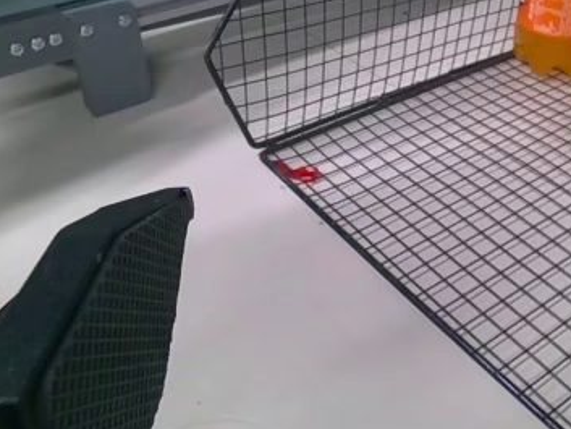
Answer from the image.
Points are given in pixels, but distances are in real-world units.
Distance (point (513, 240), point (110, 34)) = 266 mm
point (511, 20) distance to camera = 505 mm
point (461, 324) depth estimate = 274 mm
